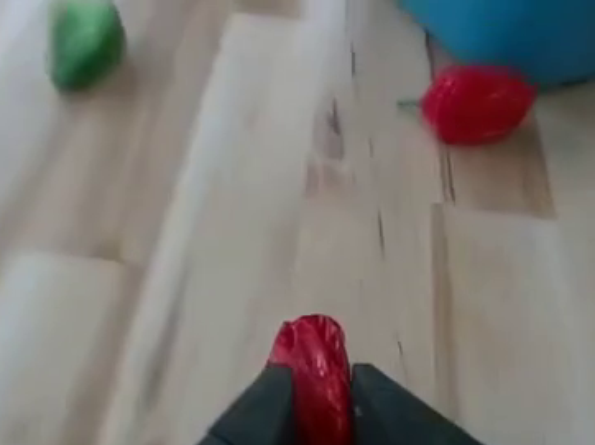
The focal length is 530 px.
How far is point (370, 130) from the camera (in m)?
0.202
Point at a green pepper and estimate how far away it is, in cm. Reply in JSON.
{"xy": [86, 50], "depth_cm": 19.9}
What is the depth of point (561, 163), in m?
0.197
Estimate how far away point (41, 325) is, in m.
0.152
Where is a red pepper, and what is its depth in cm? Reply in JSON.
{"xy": [477, 100], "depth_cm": 18.8}
